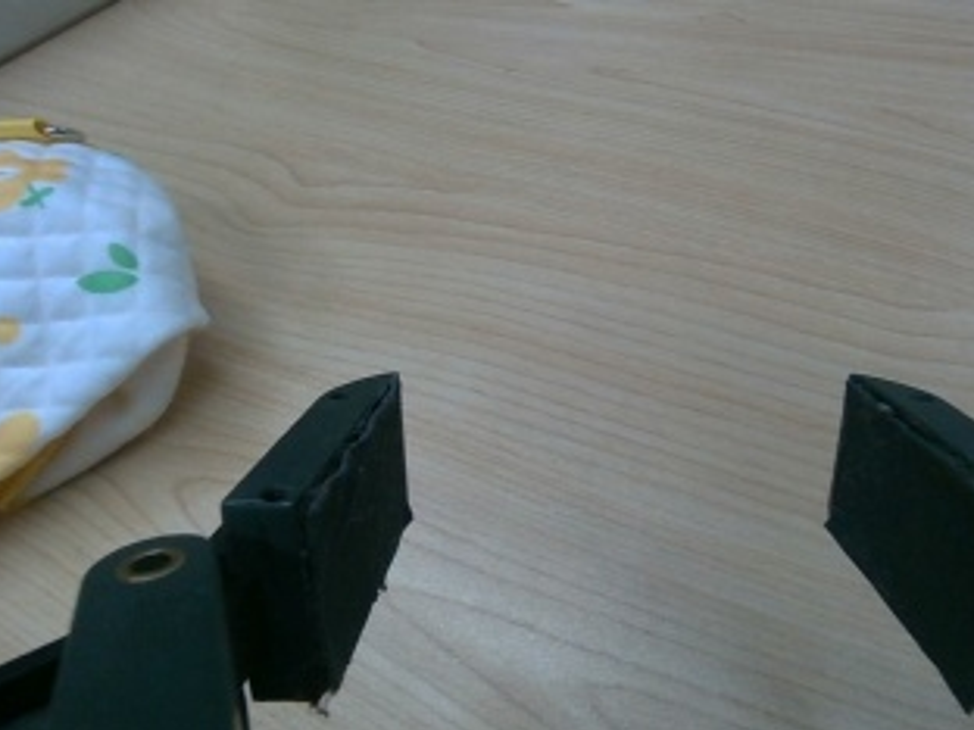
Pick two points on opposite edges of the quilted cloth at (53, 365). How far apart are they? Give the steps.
True size ~ 9.1 cm
Opposite edges: (53, 145), (53, 485)
Size in pixels = 485 - 145 = 340 px
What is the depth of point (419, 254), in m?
0.221
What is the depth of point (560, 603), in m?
0.144
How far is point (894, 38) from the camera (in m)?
0.275
